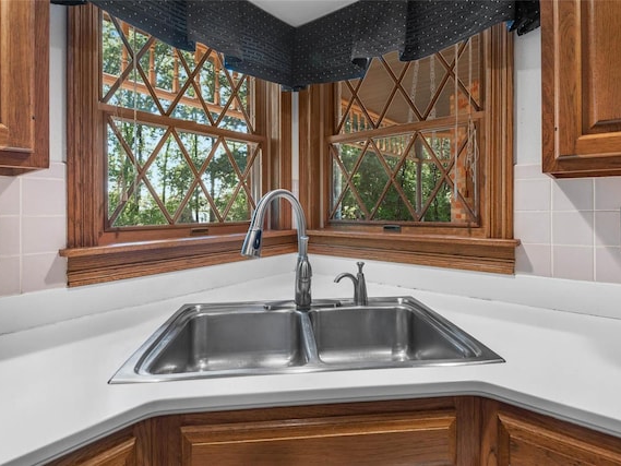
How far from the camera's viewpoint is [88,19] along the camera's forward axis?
1029mm

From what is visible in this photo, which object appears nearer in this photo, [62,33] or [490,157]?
[62,33]

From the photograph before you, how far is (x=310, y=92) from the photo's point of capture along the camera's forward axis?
1.76 m

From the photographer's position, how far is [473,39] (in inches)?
54.2

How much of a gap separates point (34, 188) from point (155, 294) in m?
0.50

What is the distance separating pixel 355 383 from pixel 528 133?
1.08 metres

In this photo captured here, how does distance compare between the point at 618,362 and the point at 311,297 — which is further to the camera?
the point at 311,297

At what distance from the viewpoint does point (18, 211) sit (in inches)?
35.0

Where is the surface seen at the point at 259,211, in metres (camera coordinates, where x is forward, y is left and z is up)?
(1.09, 0.17, 0.07)

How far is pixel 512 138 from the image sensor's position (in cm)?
120

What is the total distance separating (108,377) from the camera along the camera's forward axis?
66cm

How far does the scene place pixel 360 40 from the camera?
1.46 m

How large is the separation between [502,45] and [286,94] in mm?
1013

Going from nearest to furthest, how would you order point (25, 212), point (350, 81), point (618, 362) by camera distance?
point (618, 362), point (25, 212), point (350, 81)

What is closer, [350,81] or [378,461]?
[378,461]

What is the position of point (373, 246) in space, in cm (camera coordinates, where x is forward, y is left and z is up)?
(153, -29, -6)

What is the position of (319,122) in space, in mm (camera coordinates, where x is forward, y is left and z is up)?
(1787, -45, 607)

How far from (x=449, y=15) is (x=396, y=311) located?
1.13 meters

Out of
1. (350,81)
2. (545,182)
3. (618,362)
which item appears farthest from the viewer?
(350,81)

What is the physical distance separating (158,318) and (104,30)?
1.07 m

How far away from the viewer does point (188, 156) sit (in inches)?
56.4

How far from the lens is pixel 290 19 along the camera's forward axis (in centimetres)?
165

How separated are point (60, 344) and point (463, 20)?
1.67m
